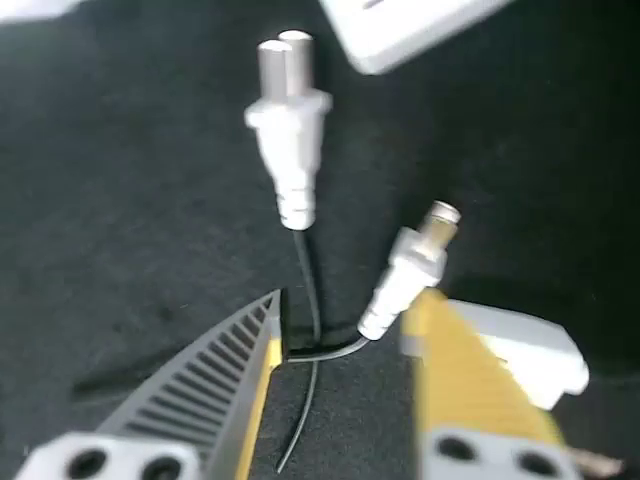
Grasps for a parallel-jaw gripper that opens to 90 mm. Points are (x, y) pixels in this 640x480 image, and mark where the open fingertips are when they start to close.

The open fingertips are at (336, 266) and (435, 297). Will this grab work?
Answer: Yes

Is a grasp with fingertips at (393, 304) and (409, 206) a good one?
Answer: No

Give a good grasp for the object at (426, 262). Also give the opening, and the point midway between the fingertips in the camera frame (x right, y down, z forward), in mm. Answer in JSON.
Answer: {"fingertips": [[341, 250], [434, 291]], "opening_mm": 37, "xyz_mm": [27, 12, 153]}

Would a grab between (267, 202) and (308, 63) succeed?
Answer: No

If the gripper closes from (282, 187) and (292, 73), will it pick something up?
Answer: No

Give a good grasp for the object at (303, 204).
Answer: [[215, 134], [357, 144]]

